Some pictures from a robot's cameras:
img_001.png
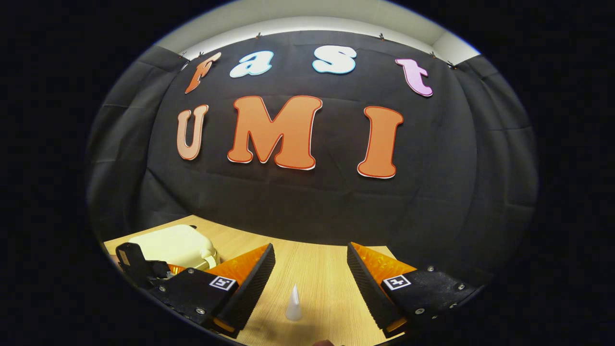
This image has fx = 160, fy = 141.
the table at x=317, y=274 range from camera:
42.3 cm.
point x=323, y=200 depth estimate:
56.5 cm.
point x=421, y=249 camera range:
56.7 cm.
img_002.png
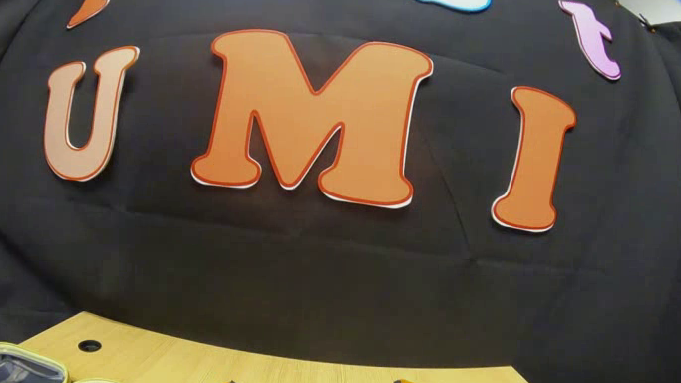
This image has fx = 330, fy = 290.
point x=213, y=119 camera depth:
47.2 cm.
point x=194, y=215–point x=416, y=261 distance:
38.1 cm.
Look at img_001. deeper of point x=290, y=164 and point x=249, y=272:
Point x=290, y=164.
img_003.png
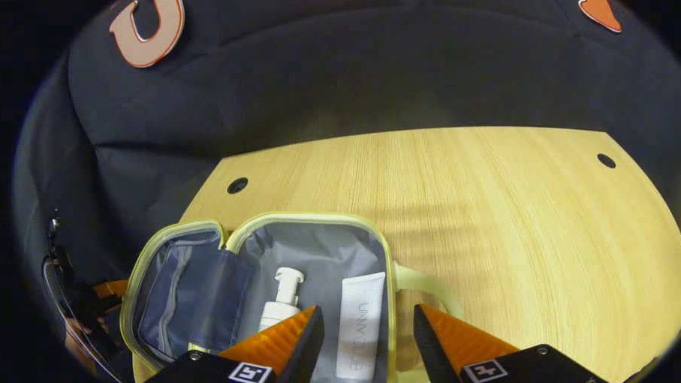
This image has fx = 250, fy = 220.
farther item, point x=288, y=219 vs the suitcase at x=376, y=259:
Point x=288, y=219.
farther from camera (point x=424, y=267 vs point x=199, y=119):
Point x=199, y=119.
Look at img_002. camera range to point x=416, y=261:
51.2 cm.
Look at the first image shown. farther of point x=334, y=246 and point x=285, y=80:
Point x=334, y=246.
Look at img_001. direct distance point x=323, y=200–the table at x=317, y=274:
30.6 cm.
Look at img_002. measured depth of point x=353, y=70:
47.1 cm.
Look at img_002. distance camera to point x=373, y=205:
49.1 cm.
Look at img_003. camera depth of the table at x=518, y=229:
26.3 cm.
